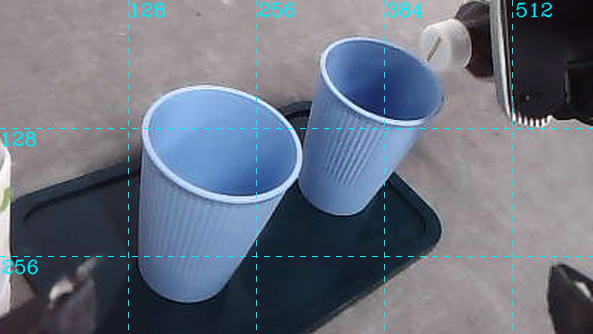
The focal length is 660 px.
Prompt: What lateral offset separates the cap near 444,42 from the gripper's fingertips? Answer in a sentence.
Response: To be in line with the cap near 444,42, the fingertips should slide 2.9 in to the right.

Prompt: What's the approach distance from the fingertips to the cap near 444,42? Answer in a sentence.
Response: Looking down the gripper's axis, the fingertips are behind the cap near 444,42 by 12.0 in.

